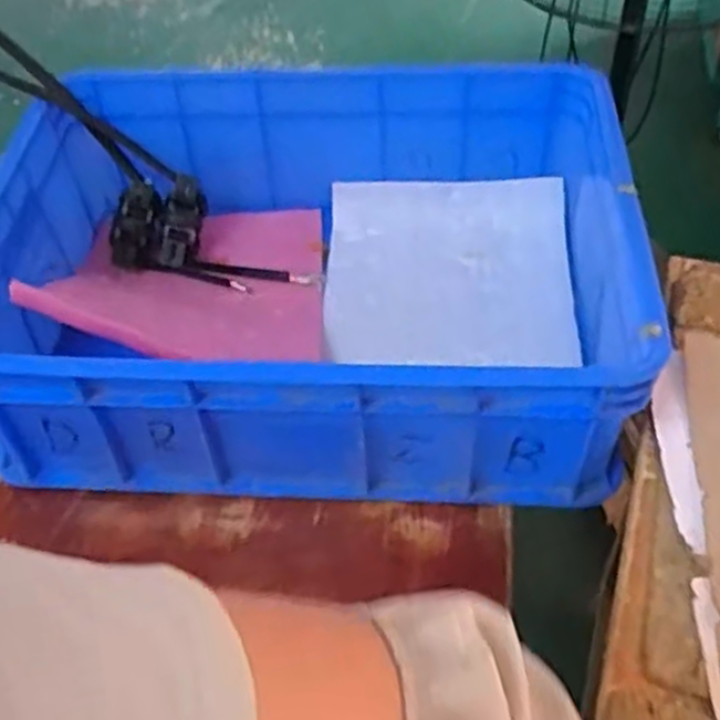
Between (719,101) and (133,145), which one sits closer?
(133,145)

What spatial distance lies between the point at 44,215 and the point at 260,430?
1.340 feet

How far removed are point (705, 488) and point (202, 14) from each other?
2.47 m

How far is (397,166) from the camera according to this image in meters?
1.01

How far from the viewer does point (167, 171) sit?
3.233ft

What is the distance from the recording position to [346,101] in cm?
93.6

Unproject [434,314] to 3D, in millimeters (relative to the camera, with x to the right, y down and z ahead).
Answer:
(81, -51, 945)

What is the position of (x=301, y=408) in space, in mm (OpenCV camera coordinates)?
(-49, 39, 706)

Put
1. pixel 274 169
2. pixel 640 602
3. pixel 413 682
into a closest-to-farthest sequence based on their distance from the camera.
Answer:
pixel 413 682
pixel 640 602
pixel 274 169

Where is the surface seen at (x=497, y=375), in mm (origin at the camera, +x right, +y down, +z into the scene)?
(105, 11, 661)

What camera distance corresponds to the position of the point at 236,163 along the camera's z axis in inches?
39.83

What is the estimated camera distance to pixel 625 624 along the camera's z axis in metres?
0.64

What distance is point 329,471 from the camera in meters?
0.80

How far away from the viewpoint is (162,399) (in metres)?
0.71

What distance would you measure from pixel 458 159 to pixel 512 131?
0.247ft

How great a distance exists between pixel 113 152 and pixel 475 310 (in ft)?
1.48

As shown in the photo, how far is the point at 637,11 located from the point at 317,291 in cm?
78.9

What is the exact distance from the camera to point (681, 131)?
7.462 ft

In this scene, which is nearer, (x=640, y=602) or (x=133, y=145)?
(x=640, y=602)

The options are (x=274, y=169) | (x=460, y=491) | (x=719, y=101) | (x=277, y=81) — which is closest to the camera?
(x=460, y=491)

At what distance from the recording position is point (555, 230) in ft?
3.19

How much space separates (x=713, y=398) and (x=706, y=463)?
2.64 inches

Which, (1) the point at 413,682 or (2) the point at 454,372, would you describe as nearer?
(1) the point at 413,682
